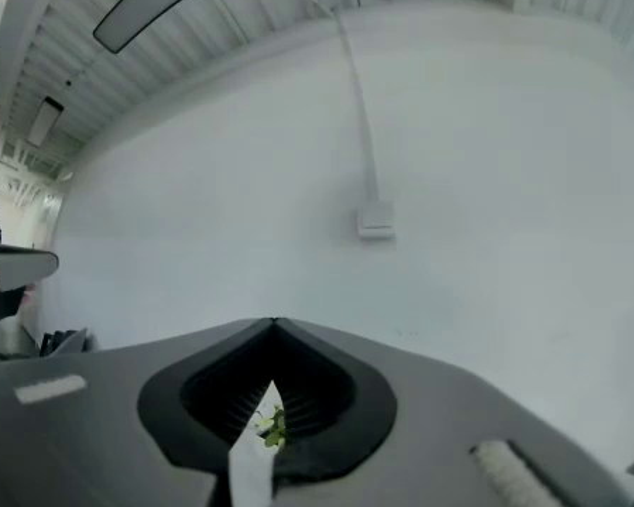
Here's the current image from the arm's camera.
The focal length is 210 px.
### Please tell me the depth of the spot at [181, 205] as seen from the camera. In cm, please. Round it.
about 71 cm

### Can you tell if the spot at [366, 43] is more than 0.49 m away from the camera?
yes

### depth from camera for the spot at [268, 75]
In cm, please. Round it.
about 74 cm

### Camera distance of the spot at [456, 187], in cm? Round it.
about 50 cm

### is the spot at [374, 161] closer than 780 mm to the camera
yes

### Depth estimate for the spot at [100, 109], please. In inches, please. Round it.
about 42 in

